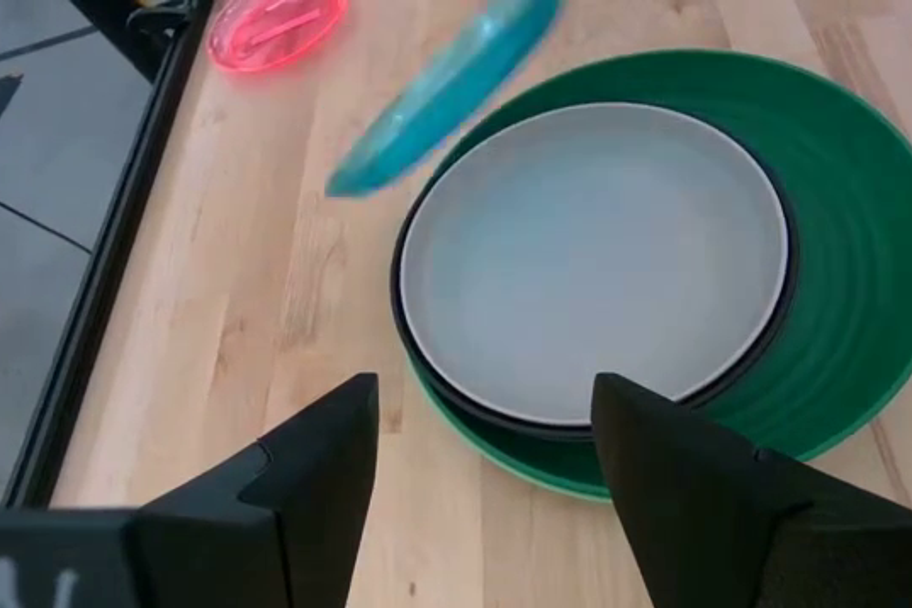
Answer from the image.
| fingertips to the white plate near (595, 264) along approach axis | 18.6 cm. |
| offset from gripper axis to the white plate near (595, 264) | Right by 7.3 cm, down by 2.1 cm. |
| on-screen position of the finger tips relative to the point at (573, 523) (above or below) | Above. |
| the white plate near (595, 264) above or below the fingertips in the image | Above. |
